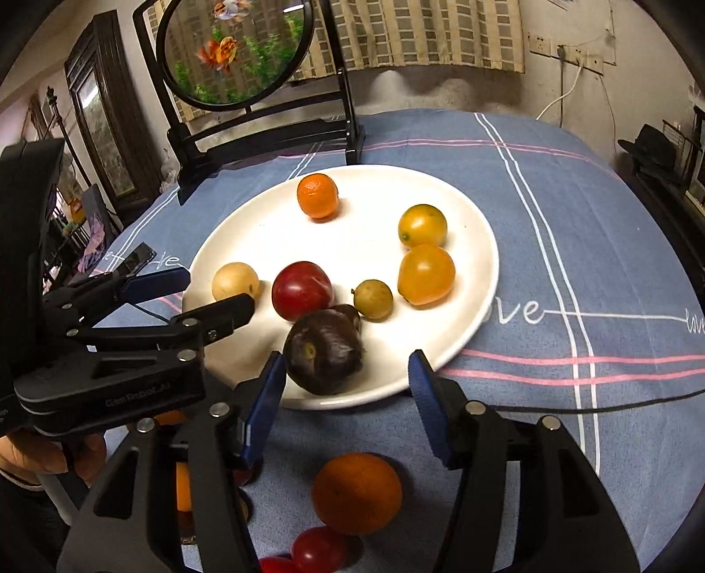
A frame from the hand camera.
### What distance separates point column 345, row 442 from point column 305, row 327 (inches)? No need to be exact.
3 inches

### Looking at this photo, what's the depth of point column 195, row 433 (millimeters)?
61 millimeters

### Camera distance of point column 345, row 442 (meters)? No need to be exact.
0.14 meters

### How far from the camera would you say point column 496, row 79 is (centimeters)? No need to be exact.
64 centimeters

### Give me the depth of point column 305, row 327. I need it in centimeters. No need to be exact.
14 centimeters

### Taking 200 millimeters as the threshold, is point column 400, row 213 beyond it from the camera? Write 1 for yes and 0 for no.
1

